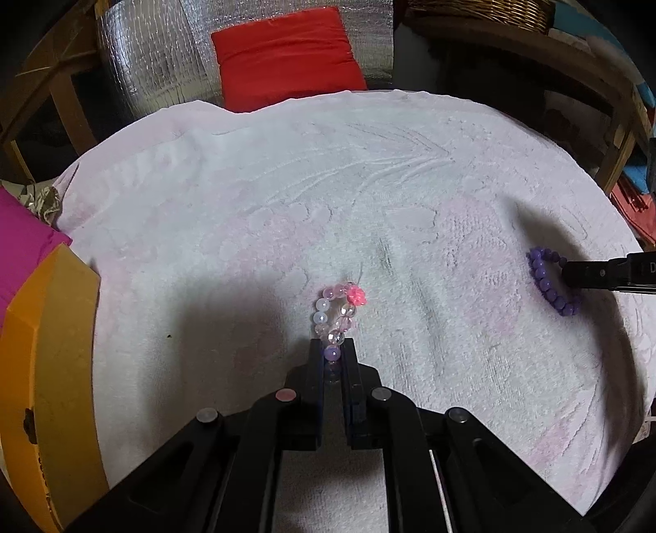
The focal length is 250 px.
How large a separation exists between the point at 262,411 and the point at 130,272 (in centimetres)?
20.8

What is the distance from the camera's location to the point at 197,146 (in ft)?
1.019

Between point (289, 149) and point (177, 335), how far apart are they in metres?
0.235

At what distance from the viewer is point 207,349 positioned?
0.140 meters

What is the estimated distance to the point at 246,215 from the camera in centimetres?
19.9

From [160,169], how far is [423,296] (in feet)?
1.360

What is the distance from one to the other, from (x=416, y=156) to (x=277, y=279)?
19.9cm

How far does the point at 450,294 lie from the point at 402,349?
4.7 centimetres

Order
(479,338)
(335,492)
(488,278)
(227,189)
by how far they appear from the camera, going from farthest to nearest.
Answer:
(227,189) > (488,278) > (479,338) > (335,492)

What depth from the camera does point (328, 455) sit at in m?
0.102

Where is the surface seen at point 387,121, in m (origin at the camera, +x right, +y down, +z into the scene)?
(0.085, -0.229, 0.301)

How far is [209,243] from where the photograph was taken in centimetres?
18.7

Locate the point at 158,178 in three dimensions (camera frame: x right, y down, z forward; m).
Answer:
(-0.256, -0.154, 0.292)

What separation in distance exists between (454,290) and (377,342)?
0.195 feet

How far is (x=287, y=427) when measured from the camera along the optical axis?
0.068 m

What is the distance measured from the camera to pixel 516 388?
4.09 inches

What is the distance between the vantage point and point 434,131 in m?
0.280

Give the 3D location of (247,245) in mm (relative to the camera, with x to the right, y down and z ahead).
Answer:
(-60, -26, 180)

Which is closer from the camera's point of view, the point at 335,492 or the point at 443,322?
the point at 335,492

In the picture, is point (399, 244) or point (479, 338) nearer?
point (479, 338)

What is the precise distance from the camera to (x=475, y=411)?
0.102 m

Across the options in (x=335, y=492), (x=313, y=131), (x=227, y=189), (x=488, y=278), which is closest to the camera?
(x=335, y=492)

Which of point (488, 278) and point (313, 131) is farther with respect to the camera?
point (313, 131)
